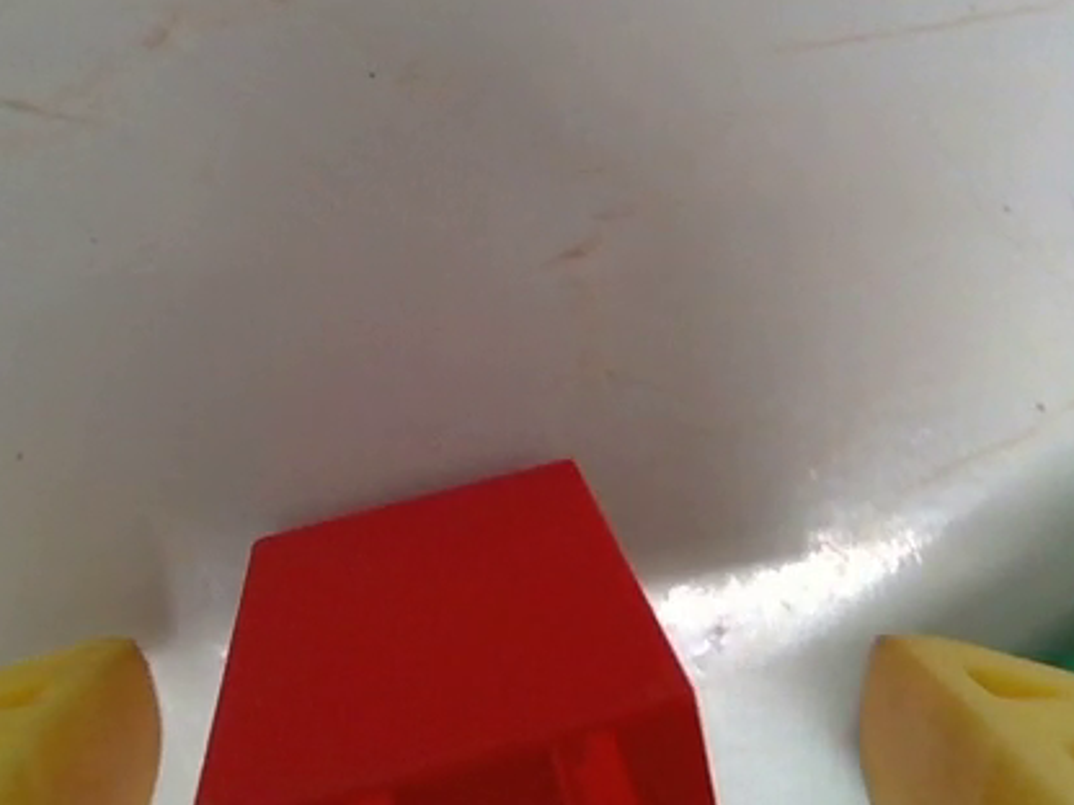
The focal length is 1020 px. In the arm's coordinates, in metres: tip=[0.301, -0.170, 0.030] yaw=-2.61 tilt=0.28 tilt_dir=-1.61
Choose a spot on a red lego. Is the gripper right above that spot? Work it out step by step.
Red lego: pixel (437, 690)
Where the gripper would land: (506, 690)
Gap right in the image ≈ -0.007 m
Gap up in the image ≈ 0.013 m
Image right, in the arm's axes = (cos(yaw), sin(yaw)) = (cos(-2.61), sin(-2.61)) = (-0.862, -0.507)
Image up, in the arm's axes = (-sin(yaw), cos(yaw)) = (0.507, -0.862)
Move = gap right · image right + gap up · image up = -0.007 · (-0.862, -0.507) + 0.013 · (0.507, -0.862) = (0.013, -0.008) m
New position = tip + move = (0.301, -0.170) + (0.013, -0.008) = (0.314, -0.178) m
Length of the move = √(0.013² + (-0.008)²) = 0.015 m
Lined up (within 0.02 m)? 0.015 < 0.02, so yes
